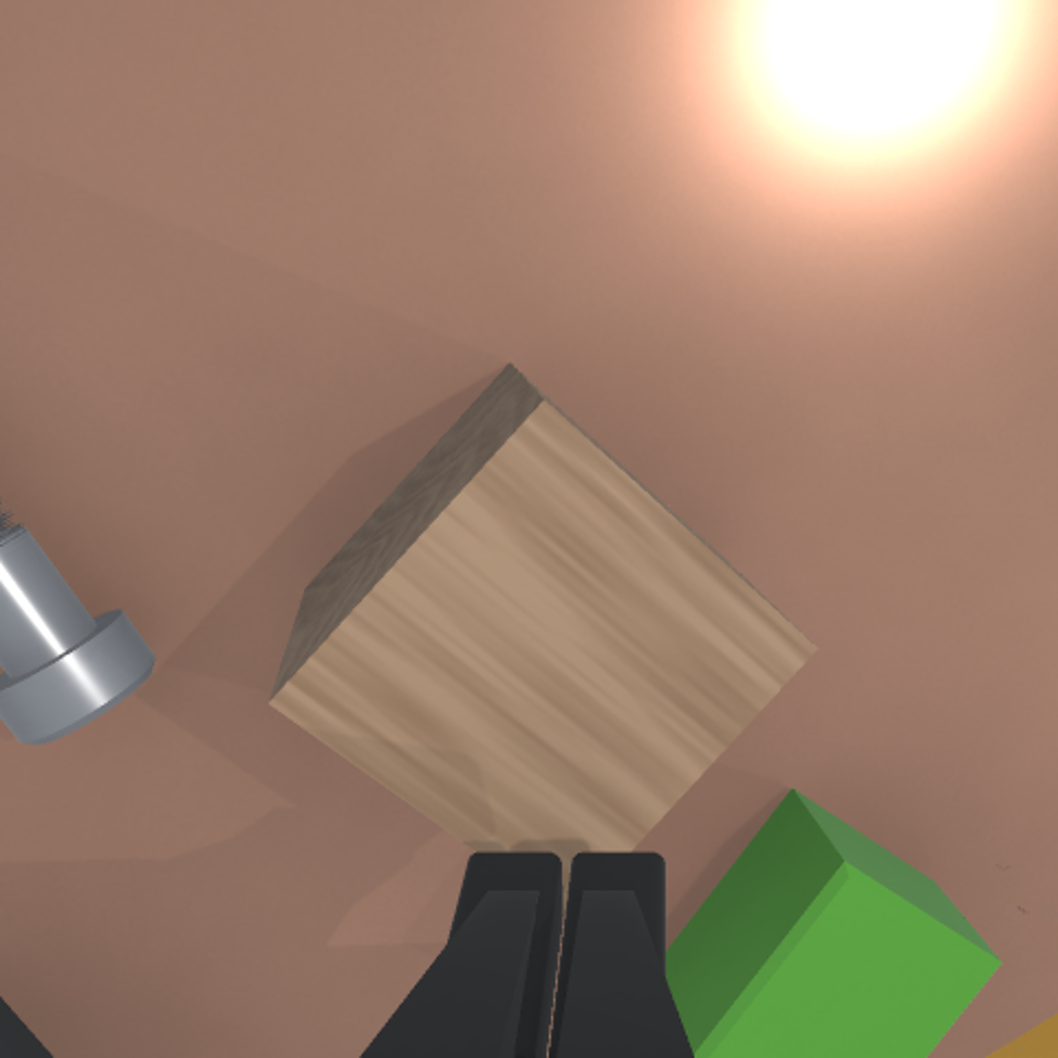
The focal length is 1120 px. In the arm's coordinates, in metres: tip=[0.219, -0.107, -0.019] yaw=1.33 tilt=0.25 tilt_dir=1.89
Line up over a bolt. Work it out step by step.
Bolt: pixel (40, 631)
Going straight down, the gripper lands at: (557, 844)
Error right in the picture ≈ -0.060 m
Error up in the picture ≈ 0.020 m
Picture right, in the arm's axes = (cos(yaw), sin(yaw)) = (cos(1.33), sin(1.33)) = (0.238, 0.971)
Picture up, in the arm's axes = (-sin(yaw), cos(yaw)) = (-0.971, 0.238)
Move = error right * picture right + error up * picture up = -0.060 * (0.238, 0.971) + 0.020 * (-0.971, 0.238) = (-0.034, -0.053) m
New position = tip + move = (0.219, -0.107) + (-0.034, -0.053) = (0.185, -0.160) m
Length of the move = sqrt((-0.034)^2 + (-0.053)^2) = 0.063 m
Lined up to begin with (within 0.02 m)? 0.063 >= 0.02, so no
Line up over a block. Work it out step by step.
Block: pixel (823, 948)
Going straight down, the gripper lands at: (557, 844)
Error right in the picture ≈ 0.040 m
Error up in the picture ≈ -0.030 m
Picture right, in the arm's axes = (cos(yaw), sin(yaw)) = (cos(1.33), sin(1.33)) = (0.238, 0.971)
Picture up, in the arm's axes = (-sin(yaw), cos(yaw)) = (-0.971, 0.238)
Move = error right * picture right + error up * picture up = 0.040 * (0.238, 0.971) + (-0.030) * (-0.971, 0.238) = (0.039, 0.032) m
New position = tip + move = (0.219, -0.107) + (0.039, 0.032) = (0.258, -0.075) m
Length of the move = sqrt(0.039^2 + 0.032^2) = 0.050 m
Lined up to begin with (within 0.02 m)? 0.050 >= 0.02, so no
